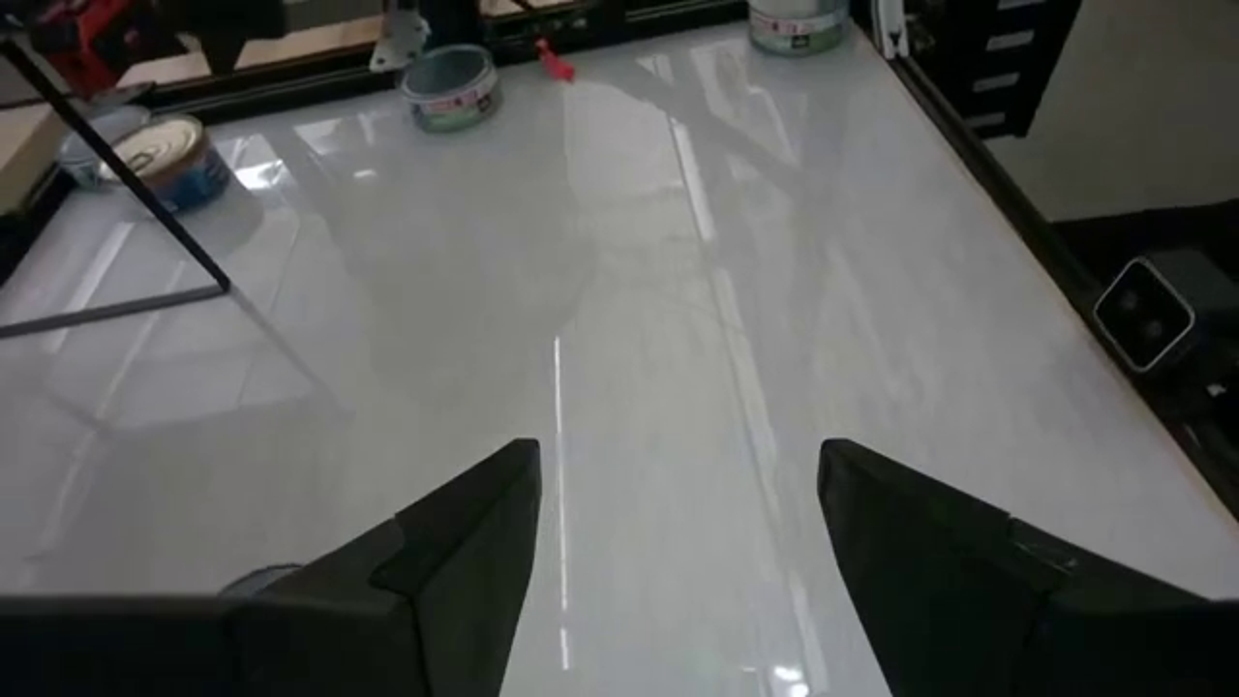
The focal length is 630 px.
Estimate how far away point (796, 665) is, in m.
0.253
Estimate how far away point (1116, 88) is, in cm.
174.7
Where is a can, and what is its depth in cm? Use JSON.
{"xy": [450, 80], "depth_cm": 52.9}
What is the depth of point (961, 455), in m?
0.296
